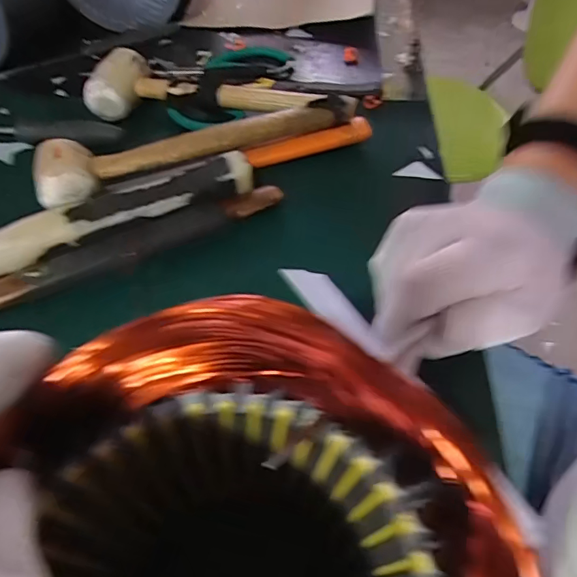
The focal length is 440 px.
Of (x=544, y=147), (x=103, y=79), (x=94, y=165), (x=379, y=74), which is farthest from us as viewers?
(x=379, y=74)

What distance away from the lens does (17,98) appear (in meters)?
0.48

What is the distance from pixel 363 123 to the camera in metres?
0.40

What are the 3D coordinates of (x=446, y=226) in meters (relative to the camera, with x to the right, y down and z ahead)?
(0.073, -0.029, 0.205)

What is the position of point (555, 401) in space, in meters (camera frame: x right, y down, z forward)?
(0.280, 0.119, 0.462)

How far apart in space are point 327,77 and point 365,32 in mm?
114

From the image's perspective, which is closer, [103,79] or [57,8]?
[103,79]

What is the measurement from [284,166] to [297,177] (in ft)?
0.06

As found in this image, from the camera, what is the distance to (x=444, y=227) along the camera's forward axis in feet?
0.67

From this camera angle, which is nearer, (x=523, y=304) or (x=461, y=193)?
(x=523, y=304)

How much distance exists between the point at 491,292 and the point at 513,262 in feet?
0.05

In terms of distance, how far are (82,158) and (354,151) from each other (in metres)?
0.23

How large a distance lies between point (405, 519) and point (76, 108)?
49.0cm

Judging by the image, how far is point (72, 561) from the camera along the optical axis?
0.658 feet

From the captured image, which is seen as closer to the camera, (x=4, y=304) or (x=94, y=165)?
(x=4, y=304)

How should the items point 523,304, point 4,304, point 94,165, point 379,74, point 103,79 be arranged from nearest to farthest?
point 523,304 → point 4,304 → point 94,165 → point 103,79 → point 379,74

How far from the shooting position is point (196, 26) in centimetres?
57.5

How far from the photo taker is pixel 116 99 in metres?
0.42

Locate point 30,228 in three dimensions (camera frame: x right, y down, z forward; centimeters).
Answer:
(-18.8, -4.3, 32.0)

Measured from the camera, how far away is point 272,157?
386 millimetres

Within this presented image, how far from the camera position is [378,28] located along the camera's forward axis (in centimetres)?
56.2

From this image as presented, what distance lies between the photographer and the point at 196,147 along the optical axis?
368mm

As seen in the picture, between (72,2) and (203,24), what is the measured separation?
16.0 cm
